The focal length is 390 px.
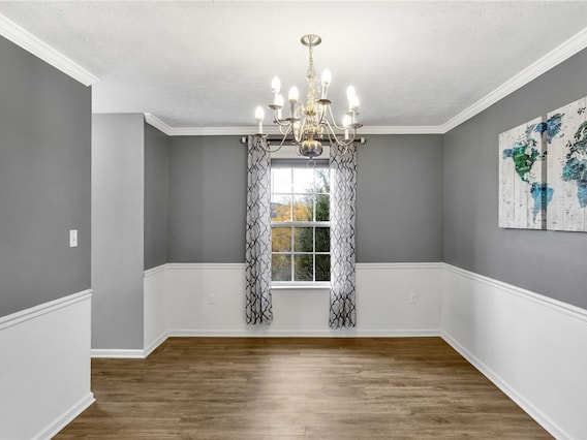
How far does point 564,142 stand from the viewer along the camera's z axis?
235 cm

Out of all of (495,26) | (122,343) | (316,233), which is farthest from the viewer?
(316,233)

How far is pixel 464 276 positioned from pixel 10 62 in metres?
4.02

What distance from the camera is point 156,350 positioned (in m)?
4.19

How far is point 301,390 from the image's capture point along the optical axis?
3185 mm

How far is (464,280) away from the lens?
3.95m

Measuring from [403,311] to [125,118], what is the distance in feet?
12.2

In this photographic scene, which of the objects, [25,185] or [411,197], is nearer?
[25,185]

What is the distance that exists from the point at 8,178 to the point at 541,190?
10.8ft

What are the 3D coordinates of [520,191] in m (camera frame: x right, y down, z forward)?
(1.68, -0.21, 2.84)

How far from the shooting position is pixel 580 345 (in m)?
2.27

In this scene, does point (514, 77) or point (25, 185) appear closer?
point (25, 185)

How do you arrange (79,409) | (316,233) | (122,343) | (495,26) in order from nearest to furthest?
(495,26) → (79,409) → (122,343) → (316,233)

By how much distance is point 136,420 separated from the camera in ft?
9.04

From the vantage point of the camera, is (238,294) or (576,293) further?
(238,294)

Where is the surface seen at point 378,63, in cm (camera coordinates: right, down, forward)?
(58, -107, 266)

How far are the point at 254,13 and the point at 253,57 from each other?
548mm

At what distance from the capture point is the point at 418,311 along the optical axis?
15.1 feet

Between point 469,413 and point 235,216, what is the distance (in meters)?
3.08

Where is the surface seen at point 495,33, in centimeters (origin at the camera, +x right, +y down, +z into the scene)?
(116, -107, 221)

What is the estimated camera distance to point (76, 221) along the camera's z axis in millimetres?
2876

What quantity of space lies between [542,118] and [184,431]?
318 cm

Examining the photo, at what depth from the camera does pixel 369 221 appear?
4628mm
